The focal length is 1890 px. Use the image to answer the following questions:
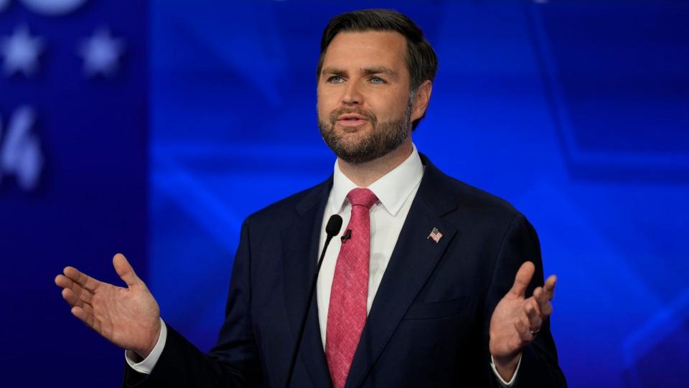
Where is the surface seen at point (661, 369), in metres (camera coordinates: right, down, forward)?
(1.18, 0.65, 7.01)

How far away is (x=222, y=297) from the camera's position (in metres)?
7.34

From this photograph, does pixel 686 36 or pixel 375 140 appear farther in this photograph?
pixel 686 36

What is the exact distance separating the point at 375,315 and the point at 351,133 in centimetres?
57

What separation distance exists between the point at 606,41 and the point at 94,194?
2.08 metres

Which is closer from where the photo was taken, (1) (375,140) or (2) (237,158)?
(1) (375,140)

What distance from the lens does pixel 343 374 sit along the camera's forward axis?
4398mm

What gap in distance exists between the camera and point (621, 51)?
713 cm

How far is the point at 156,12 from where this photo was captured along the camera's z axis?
7.48 m

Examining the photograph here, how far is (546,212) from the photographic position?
23.2 ft

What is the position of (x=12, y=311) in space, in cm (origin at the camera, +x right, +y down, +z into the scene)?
(-130, 46, 739)

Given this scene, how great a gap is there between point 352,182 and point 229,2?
2710 millimetres

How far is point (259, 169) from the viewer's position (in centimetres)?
734

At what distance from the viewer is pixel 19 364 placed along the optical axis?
7.41 metres

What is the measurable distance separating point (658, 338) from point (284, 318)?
268 centimetres

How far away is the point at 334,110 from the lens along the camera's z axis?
4.78 metres

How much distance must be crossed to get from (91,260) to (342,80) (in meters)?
2.70

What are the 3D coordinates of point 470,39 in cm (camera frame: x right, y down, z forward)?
(48, -60, 726)

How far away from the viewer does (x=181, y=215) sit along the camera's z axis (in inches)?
291

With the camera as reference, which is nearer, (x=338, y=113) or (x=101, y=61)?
(x=338, y=113)

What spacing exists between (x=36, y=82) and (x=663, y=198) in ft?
8.11
